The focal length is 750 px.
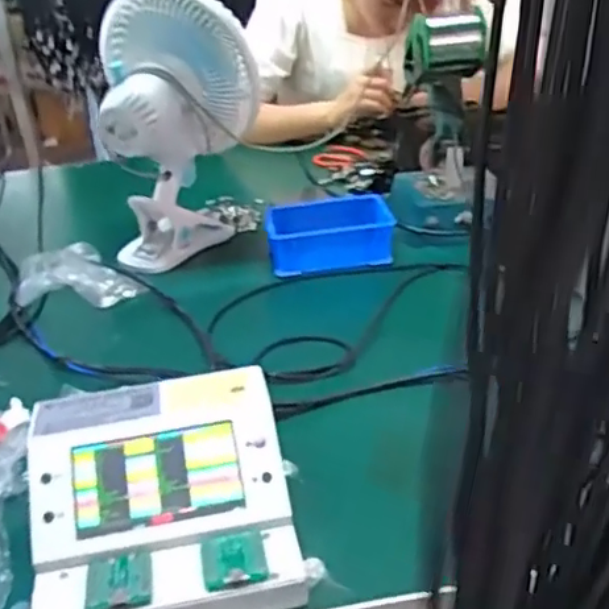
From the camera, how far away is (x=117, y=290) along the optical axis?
0.848m

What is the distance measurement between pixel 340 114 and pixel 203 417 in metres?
0.804

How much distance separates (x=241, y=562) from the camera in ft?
1.544

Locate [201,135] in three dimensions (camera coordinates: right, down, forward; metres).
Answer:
(-0.123, -0.201, 0.892)

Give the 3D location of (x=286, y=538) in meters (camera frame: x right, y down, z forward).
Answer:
(-0.012, 0.154, 0.490)

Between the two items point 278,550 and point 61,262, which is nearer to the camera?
point 278,550

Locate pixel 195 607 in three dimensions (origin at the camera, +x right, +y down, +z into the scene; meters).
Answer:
(-0.066, 0.184, 0.451)

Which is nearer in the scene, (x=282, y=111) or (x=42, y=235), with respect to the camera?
(x=42, y=235)

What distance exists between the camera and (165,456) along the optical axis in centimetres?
50.9

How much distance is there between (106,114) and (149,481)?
438 mm

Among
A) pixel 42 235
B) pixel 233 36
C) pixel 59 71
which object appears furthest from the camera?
pixel 59 71

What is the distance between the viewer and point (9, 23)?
5.513 ft

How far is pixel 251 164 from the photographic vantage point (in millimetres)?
1205

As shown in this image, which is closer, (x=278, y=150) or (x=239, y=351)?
(x=239, y=351)

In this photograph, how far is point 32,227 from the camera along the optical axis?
1037mm

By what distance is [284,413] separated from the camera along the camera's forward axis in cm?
62.7

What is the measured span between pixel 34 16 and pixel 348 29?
2.476ft

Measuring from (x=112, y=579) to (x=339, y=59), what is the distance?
1035 millimetres

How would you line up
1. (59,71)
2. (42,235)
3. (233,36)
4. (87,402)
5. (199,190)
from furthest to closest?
(59,71) → (199,190) → (42,235) → (233,36) → (87,402)

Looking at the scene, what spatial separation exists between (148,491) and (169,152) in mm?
490

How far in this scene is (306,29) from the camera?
4.134 ft

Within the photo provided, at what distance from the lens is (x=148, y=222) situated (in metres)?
0.956

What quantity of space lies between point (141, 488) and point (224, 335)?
11.00 inches
